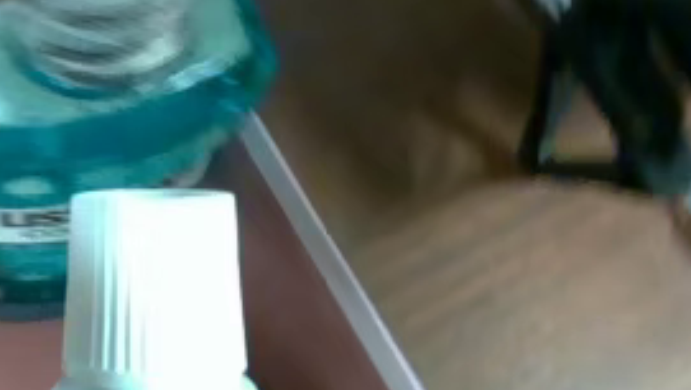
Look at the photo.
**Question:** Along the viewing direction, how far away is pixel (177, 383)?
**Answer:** 7.4 cm

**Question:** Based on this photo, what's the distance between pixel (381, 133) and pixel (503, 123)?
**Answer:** 5.2 cm

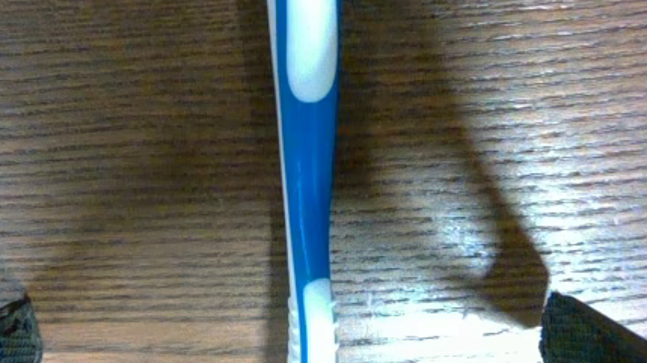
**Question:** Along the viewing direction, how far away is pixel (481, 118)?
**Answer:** 8.7 cm

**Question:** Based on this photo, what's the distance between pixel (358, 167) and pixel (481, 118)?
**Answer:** 2.3 cm

